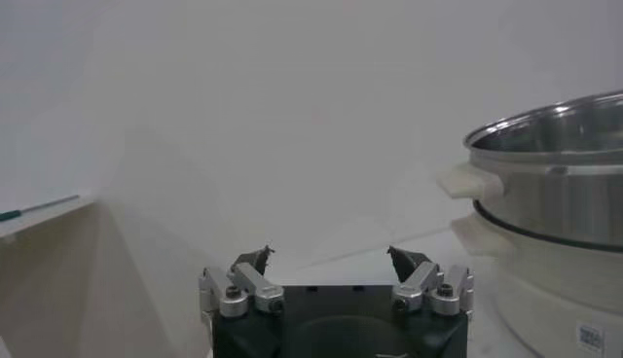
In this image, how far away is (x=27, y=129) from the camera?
575 mm

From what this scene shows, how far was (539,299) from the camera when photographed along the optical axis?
282 millimetres

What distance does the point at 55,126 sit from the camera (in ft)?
1.892

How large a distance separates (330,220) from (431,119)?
27.5 cm

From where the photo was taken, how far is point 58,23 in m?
0.539

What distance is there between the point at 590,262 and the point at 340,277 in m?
0.403

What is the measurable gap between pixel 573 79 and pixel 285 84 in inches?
21.22

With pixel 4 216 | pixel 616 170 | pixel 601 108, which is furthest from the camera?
pixel 4 216

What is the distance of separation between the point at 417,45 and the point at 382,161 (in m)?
0.217

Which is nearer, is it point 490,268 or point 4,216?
point 490,268

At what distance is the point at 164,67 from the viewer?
1.848 ft

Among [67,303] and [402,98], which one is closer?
[402,98]

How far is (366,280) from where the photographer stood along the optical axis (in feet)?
1.825

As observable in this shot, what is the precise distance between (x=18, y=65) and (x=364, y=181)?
25.45 inches

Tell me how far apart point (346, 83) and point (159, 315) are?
0.610m

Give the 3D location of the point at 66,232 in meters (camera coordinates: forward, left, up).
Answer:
(0.623, 0.480, -0.095)

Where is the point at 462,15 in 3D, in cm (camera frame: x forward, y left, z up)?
(56.8, -27.0, 30.1)

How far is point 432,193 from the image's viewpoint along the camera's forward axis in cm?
64.0

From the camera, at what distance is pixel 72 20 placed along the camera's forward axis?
0.539 m

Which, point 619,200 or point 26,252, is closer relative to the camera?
point 619,200

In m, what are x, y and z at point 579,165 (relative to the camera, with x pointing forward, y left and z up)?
(0.222, -0.187, 0.013)

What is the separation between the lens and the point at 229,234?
0.641 metres

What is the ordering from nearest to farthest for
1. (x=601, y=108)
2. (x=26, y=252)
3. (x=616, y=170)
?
1. (x=616, y=170)
2. (x=601, y=108)
3. (x=26, y=252)
